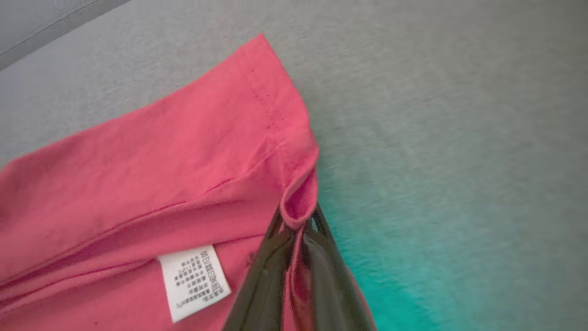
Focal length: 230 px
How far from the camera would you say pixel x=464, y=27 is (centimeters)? 12.5 centimeters
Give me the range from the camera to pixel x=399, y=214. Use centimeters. 10.1 centimeters
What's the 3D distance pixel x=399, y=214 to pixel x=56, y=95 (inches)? 10.6 inches
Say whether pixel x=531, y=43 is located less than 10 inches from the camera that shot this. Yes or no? Yes
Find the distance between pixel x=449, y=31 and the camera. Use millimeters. 126 millimeters
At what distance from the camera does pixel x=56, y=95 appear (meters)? 0.178 meters
